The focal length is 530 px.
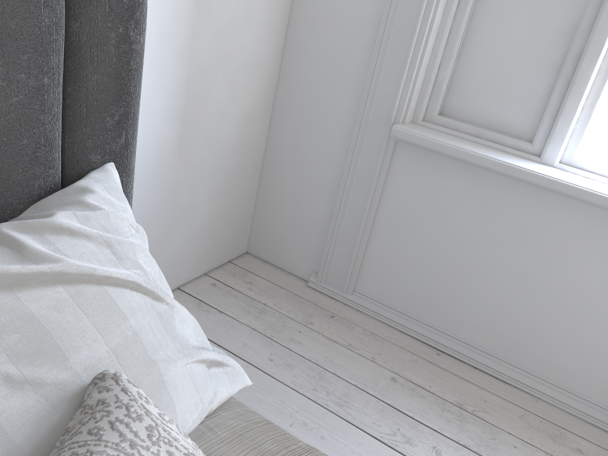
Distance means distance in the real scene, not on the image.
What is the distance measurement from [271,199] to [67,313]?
176 centimetres

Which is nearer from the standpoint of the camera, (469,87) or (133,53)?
(133,53)

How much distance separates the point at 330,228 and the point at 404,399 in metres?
0.78

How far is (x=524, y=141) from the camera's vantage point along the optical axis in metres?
1.92

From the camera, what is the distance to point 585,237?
5.92 ft

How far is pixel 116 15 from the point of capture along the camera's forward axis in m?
0.82

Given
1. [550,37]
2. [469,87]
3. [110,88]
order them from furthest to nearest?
[469,87]
[550,37]
[110,88]

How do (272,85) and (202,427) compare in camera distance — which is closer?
(202,427)

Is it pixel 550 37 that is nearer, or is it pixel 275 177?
pixel 550 37

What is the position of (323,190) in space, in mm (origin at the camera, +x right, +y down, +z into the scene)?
(86, -152, 2272)

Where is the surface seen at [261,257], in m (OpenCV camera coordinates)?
(-0.20, 0.15, 2.54)

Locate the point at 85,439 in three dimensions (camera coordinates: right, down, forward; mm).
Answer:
(-235, 230, 568)

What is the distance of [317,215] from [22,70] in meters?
1.66

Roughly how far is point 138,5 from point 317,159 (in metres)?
1.43

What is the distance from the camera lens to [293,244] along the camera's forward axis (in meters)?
2.43

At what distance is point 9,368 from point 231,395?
0.39 metres

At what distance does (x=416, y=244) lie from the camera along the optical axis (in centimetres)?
212

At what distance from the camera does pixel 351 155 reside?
2136 millimetres

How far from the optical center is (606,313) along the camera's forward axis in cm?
183

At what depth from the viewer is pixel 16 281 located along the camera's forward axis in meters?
0.67

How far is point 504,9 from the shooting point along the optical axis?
6.17 ft

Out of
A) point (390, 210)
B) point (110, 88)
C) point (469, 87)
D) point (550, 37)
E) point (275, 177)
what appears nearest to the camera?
point (110, 88)

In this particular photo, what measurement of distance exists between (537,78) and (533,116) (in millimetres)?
132
